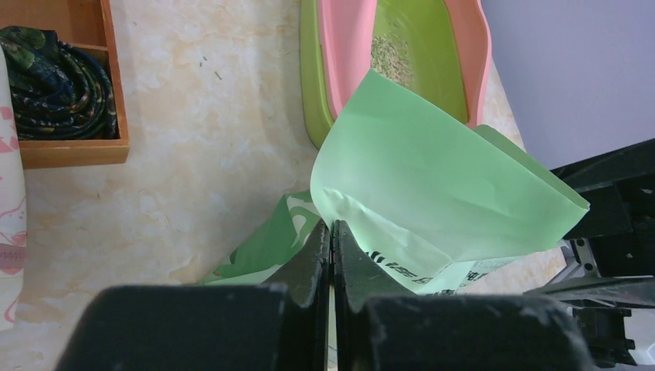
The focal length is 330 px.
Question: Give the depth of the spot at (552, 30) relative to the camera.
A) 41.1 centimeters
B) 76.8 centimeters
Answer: B

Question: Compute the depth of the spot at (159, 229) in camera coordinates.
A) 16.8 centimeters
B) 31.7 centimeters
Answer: B

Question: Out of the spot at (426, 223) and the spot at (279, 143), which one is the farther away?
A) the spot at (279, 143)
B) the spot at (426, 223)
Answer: A

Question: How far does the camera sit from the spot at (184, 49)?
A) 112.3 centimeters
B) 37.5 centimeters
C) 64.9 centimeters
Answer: B

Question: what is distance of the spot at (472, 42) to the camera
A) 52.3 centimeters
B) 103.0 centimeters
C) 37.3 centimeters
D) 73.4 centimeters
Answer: A

